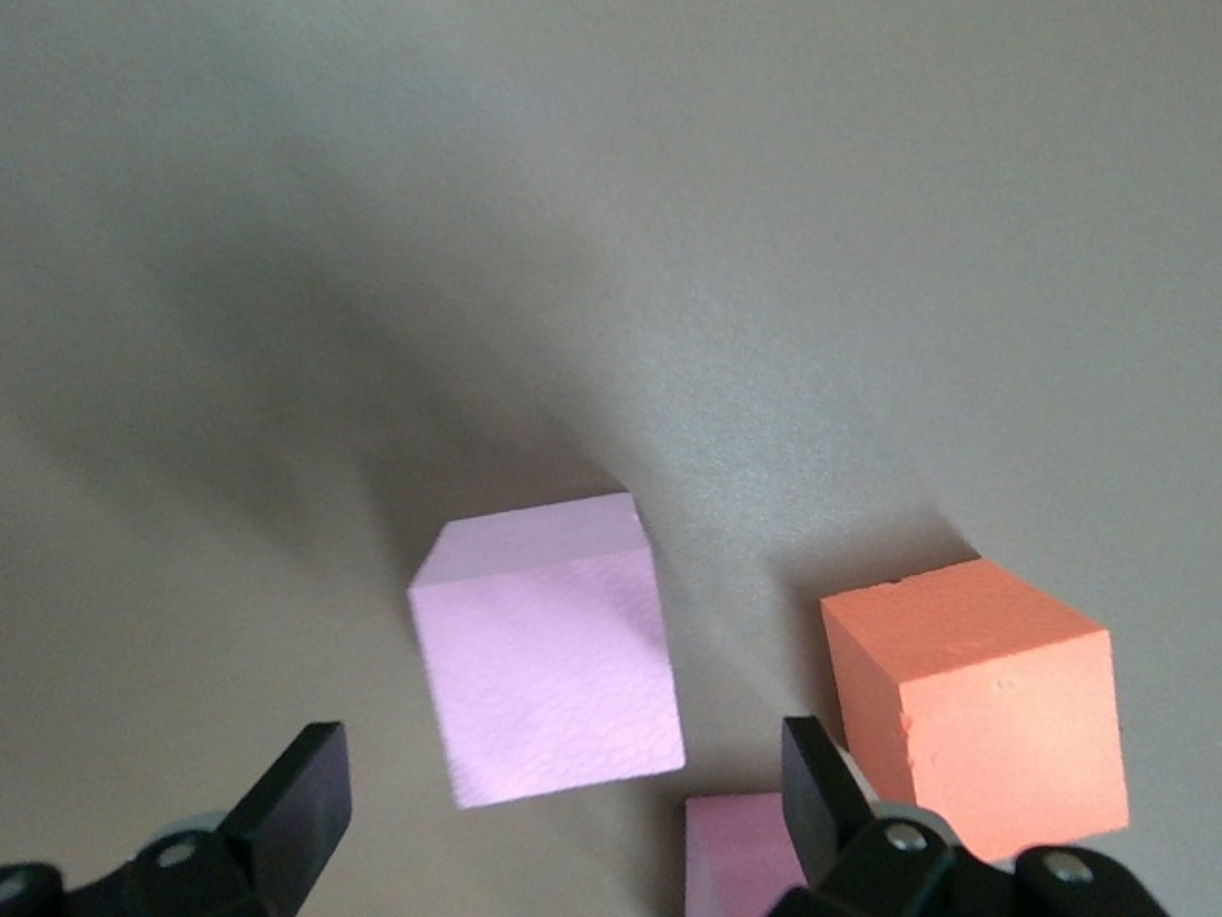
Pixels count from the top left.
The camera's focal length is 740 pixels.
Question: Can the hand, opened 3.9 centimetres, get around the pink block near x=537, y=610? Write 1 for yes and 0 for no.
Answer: 0

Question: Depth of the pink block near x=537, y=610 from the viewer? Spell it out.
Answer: seventeen centimetres

